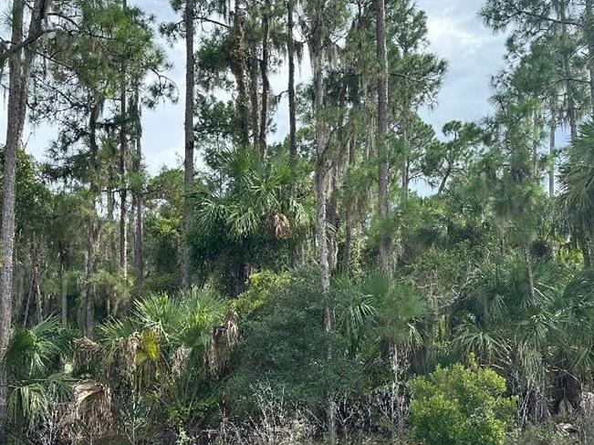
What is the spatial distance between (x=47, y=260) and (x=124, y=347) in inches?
430

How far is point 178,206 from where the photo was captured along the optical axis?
21.1 m

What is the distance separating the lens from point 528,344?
40.2 ft

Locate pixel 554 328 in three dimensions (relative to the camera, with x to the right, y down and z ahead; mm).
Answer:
(5182, 2137, 12378)

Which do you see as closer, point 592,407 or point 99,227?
point 592,407

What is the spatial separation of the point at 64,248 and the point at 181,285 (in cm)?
482

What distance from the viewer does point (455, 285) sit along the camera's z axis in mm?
14810

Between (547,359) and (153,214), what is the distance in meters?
18.2

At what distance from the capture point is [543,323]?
12419mm

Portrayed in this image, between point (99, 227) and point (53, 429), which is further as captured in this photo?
point (99, 227)

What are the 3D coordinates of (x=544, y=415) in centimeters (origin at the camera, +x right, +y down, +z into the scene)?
(491, 383, 1213)

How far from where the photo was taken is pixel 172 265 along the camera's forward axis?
22290mm

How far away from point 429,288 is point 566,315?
12.1 feet

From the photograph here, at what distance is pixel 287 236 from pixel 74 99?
8.82 m

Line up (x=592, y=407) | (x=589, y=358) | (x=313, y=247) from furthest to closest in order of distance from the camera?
(x=313, y=247)
(x=589, y=358)
(x=592, y=407)

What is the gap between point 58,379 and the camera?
12.3 metres

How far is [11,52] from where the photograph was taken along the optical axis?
42.8ft

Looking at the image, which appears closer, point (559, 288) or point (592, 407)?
point (592, 407)

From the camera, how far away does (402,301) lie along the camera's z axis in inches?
499

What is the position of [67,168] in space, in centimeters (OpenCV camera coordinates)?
(-729, -170, 2133)

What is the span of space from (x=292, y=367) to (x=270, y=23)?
45.7 feet

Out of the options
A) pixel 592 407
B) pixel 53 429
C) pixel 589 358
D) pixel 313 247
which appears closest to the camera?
pixel 53 429

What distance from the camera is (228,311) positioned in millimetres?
12970
